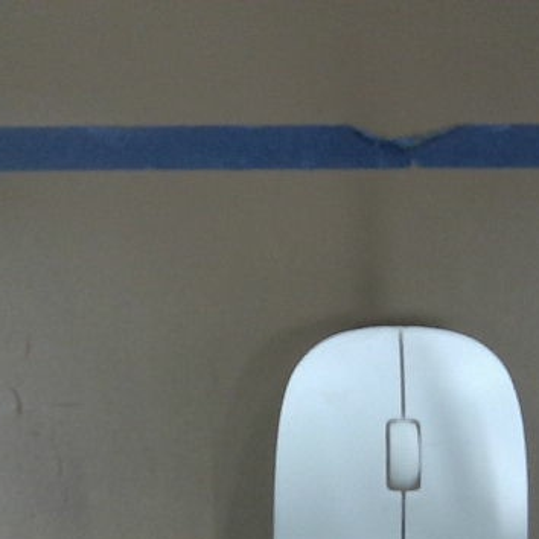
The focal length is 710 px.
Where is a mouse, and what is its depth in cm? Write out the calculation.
Position in the image: (399, 468)
Opposite edges: (274, 528), (527, 528)
Apparent size = 527 - 274 = 253 px
Actual size ≈ 5.8 cm
Distance from the camera = focal length · actual size / apparent size = 710 · 5.8 / 253 = 16.3 cm
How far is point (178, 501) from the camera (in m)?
0.182
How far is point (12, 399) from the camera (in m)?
0.176
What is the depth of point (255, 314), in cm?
17.4
